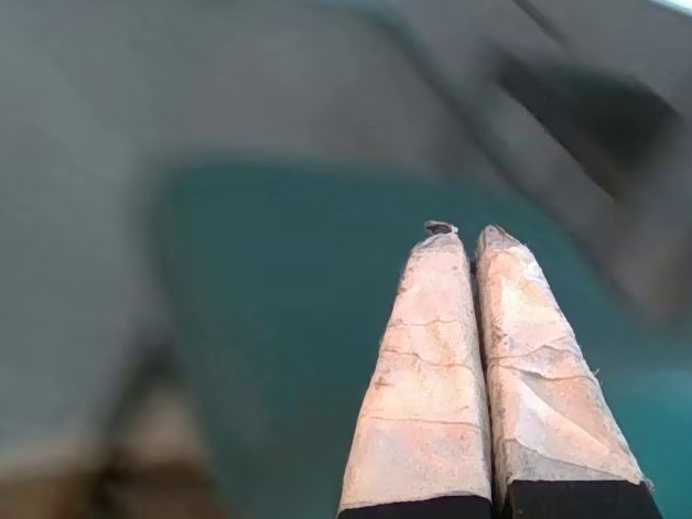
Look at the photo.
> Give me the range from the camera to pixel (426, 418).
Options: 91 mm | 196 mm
91 mm
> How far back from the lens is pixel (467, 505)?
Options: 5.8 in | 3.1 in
3.1 in
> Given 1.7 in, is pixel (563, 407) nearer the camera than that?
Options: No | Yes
No
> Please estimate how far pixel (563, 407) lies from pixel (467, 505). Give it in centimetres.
1.9 cm
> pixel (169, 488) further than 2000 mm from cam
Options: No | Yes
No
